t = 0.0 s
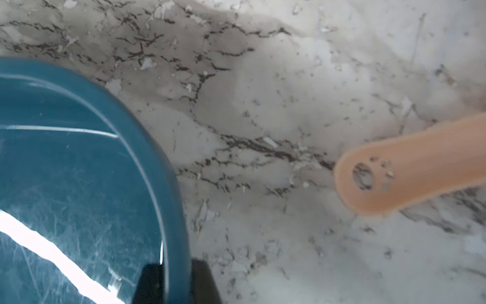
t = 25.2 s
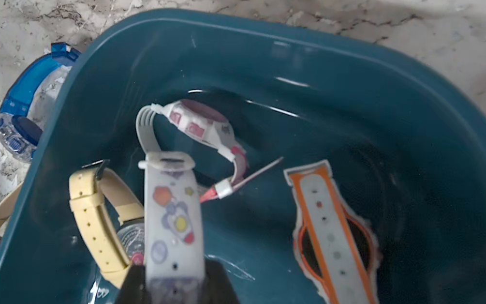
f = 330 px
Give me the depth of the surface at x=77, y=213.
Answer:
In camera coordinates, the surface at x=77, y=213 has a depth of 14.4 centimeters.
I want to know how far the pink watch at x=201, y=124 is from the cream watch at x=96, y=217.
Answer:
The vector from the pink watch at x=201, y=124 to the cream watch at x=96, y=217 has a length of 6.3 centimeters.
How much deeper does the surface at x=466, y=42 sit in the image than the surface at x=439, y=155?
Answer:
The surface at x=466, y=42 sits deeper in the scene than the surface at x=439, y=155, by 3.6 centimeters.
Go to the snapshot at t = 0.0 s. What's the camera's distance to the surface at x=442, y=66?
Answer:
The z-distance from the camera to the surface at x=442, y=66 is 15.1 centimeters.
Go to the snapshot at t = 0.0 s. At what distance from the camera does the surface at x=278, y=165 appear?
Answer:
Relative to the camera, the surface at x=278, y=165 sits at a depth of 14.9 centimeters.
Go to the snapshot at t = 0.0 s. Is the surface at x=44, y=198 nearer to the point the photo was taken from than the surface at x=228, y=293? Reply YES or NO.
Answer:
YES
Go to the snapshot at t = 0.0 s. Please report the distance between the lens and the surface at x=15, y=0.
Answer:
The picture puts the surface at x=15, y=0 at a depth of 13.7 centimeters.
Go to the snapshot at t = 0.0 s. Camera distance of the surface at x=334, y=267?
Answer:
The depth at the surface at x=334, y=267 is 15.2 centimeters.
